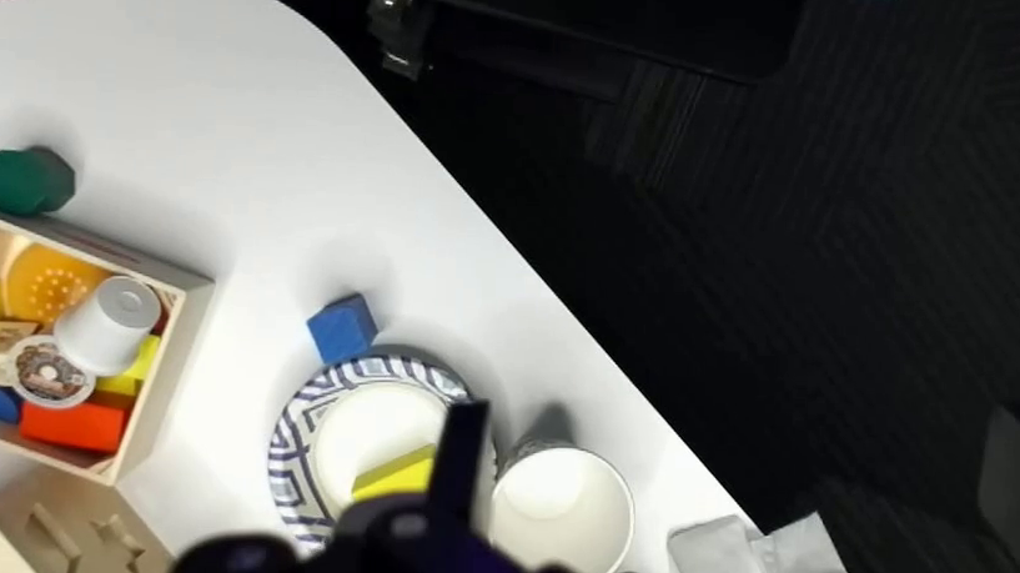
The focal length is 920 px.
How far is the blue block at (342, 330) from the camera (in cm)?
57.9
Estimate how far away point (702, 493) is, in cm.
67.4
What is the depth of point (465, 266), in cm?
63.6
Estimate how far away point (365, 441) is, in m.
0.642
